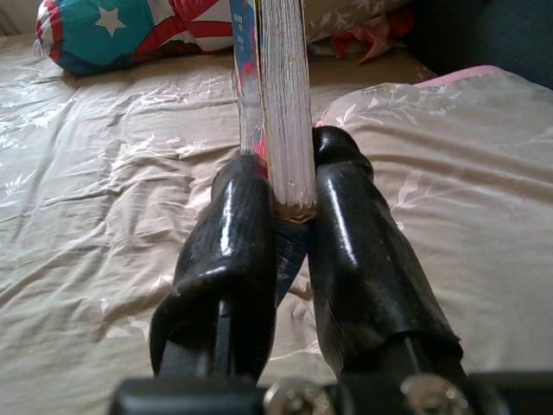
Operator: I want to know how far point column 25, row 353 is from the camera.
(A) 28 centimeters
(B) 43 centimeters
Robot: (B)
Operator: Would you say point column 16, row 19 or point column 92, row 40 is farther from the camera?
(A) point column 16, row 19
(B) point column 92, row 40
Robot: (A)
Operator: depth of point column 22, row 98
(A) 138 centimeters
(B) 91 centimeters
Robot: (B)
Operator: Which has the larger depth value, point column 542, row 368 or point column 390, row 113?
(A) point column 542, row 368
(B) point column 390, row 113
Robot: (B)
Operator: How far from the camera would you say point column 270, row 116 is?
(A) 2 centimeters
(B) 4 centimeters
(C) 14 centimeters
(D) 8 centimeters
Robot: (D)
